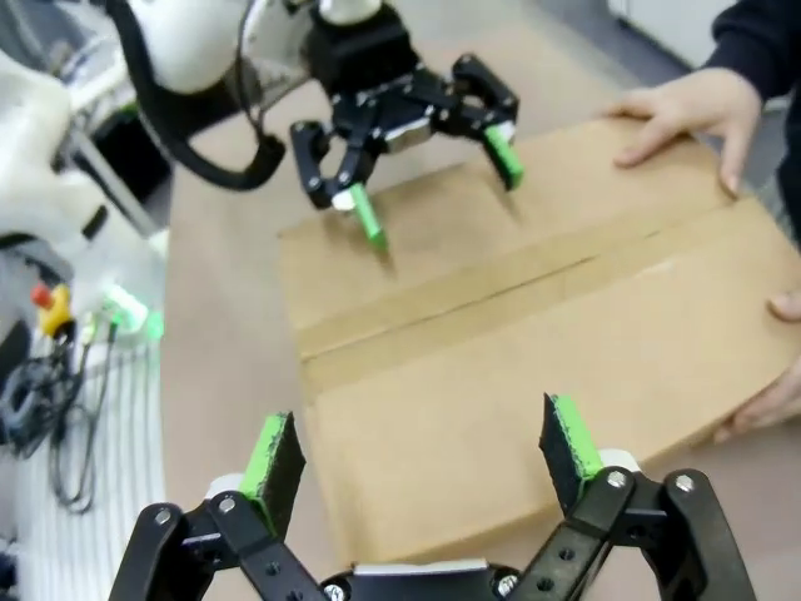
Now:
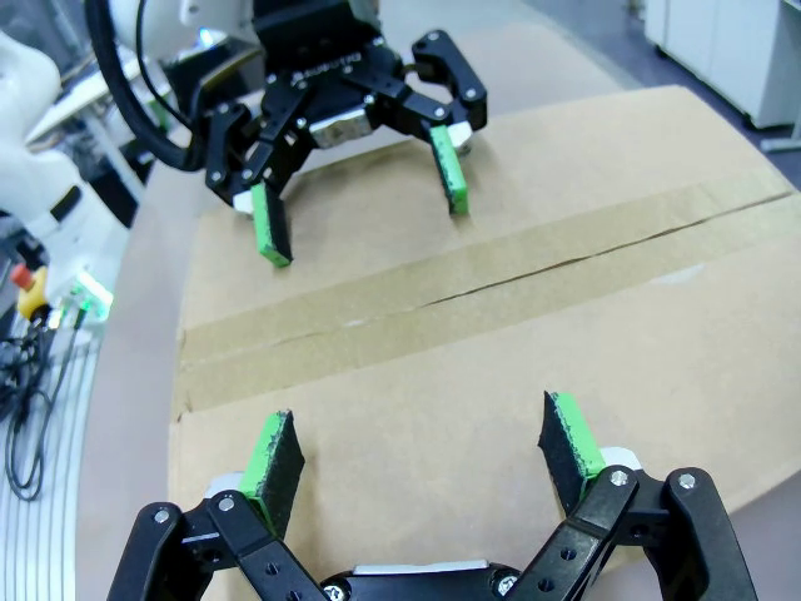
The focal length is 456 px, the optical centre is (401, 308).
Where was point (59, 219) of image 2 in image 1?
[90, 239]
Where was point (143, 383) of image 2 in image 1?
[217, 384]
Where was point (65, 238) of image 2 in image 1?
[95, 256]
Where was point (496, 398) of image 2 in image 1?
[555, 360]
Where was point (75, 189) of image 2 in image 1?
[102, 209]
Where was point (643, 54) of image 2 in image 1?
[609, 26]
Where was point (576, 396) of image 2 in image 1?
[606, 354]
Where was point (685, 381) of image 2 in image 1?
[676, 339]
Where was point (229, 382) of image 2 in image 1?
[354, 370]
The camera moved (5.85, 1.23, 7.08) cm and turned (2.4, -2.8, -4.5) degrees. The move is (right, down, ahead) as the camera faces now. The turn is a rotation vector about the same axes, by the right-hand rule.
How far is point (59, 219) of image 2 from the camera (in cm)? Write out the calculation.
Same point in image 1: (90, 239)
Lens distortion: too large to triangulate
Depth by eye ~ 48.2 cm
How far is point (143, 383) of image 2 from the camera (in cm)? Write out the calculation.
Same point in image 1: (217, 384)
Lens distortion: too large to triangulate
Depth by eye ~ 34.0 cm
